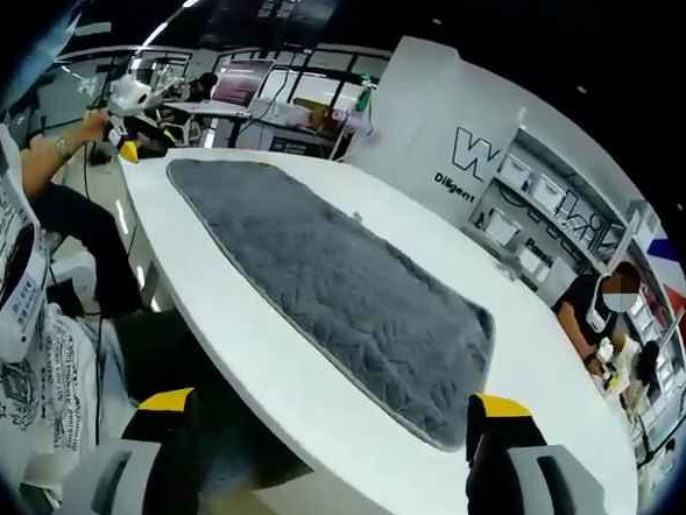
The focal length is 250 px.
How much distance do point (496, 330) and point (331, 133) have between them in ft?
9.259

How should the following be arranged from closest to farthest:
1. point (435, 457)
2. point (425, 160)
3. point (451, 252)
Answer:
point (435, 457), point (451, 252), point (425, 160)

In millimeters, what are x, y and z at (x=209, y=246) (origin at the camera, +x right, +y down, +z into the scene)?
(-165, -16, 272)

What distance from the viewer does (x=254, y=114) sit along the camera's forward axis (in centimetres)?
217.3

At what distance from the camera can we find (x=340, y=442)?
0.474ft

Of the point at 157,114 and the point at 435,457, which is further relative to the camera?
the point at 157,114

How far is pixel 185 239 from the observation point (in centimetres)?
26.2

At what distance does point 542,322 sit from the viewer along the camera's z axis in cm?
62.5

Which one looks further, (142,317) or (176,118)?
(176,118)

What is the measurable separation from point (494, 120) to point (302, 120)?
217.9 centimetres

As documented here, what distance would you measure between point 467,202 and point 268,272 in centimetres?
273.6

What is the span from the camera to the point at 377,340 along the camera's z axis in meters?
0.246

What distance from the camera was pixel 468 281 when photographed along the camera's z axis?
563mm

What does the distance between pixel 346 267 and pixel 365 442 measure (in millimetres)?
234

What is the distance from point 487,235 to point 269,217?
2.157 metres

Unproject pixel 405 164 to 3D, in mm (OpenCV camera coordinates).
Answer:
(736, -1093, 2674)

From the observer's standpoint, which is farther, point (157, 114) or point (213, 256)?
point (157, 114)

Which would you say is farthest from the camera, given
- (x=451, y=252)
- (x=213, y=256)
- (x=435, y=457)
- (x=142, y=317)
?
(x=451, y=252)

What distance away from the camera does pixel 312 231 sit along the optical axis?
401mm

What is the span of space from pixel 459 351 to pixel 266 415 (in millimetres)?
256

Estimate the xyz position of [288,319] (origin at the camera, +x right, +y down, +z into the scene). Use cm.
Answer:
(-5.3, 6.0, 22.8)

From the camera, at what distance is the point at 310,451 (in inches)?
5.11

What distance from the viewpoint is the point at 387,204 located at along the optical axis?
2.750 feet
